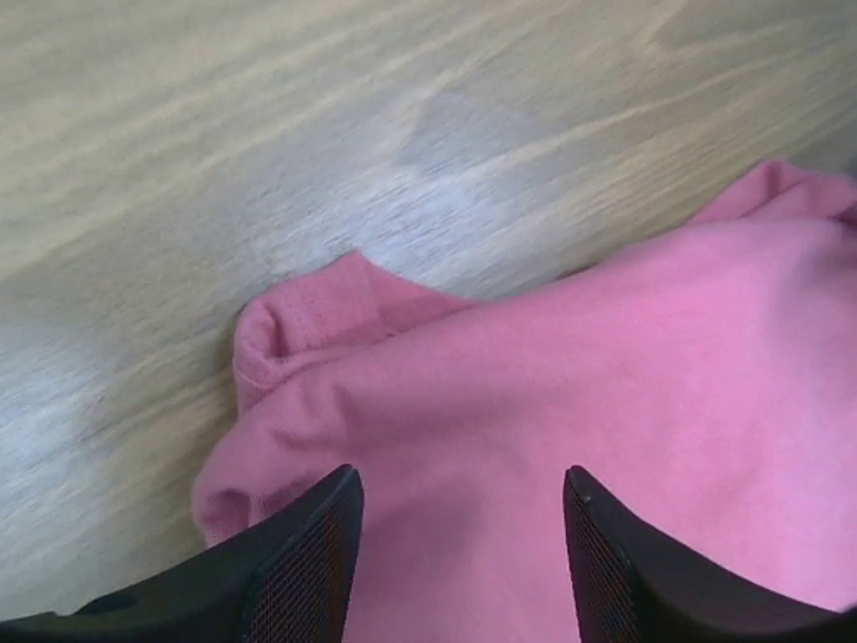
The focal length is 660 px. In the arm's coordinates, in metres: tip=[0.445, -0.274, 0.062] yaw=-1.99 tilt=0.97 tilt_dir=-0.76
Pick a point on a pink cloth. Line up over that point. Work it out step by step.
Pink cloth: at (710, 369)
Spot straight below the gripper: (411, 459)
Gap right in the picture ≈ 0.107 m
Gap up in the picture ≈ 0.026 m
Picture right, in the arm's axes = (cos(yaw), sin(yaw)) = (cos(-1.99), sin(-1.99)) = (-0.407, -0.913)
Picture up, in the arm's axes = (-sin(yaw), cos(yaw)) = (0.913, -0.407)
Move = gap right · picture right + gap up · picture up = 0.107 · (-0.407, -0.913) + 0.026 · (0.913, -0.407) = (-0.020, -0.108) m
Target = tip + move = (0.445, -0.274) + (-0.020, -0.108) = (0.425, -0.382) m
Distance to move = √((-0.020)² + (-0.108)²) = 0.110 m
Already lined up (within 0.02 m)? 0.110 ≥ 0.02, so no
